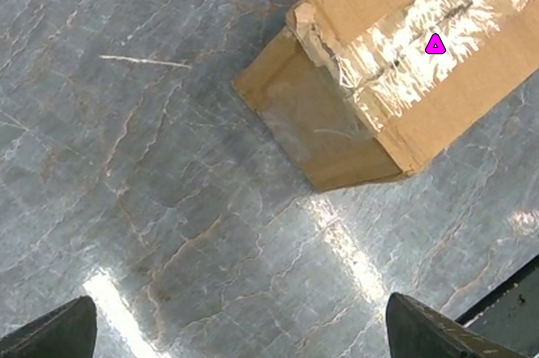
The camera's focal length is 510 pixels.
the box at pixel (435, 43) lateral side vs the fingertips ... right
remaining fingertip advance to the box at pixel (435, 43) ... 7.0 in
